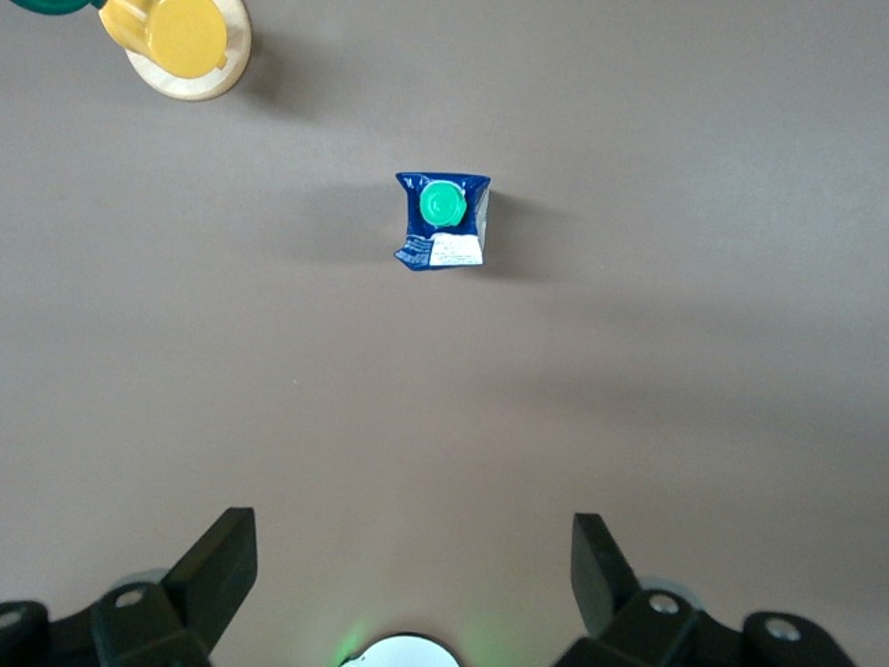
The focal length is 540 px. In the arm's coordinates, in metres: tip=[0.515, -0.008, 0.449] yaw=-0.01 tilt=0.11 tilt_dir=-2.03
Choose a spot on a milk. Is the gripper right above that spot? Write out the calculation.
Milk: pixel (443, 221)
Going straight down, the gripper lands at: (458, 321)
Error right in the image ≈ -0.003 m
Error up in the image ≈ 0.103 m
Image right, in the arm's axes = (cos(yaw), sin(yaw)) = (cos(-0.01), sin(-0.01)) = (1.000, -0.010)
Image up, in the arm's axes = (-sin(yaw), cos(yaw)) = (0.010, 1.000)
Move = error right * image right + error up * image up = -0.003 * (1.000, -0.010) + 0.103 * (0.010, 1.000) = (-0.002, 0.103) m
Goal = tip + move = (0.515, -0.008) + (-0.002, 0.103) = (0.513, 0.095) m
Distance to move = sqrt((-0.002)^2 + 0.103^2) = 0.103 m
Lined up (within 0.02 m)? 0.103 >= 0.02, so no
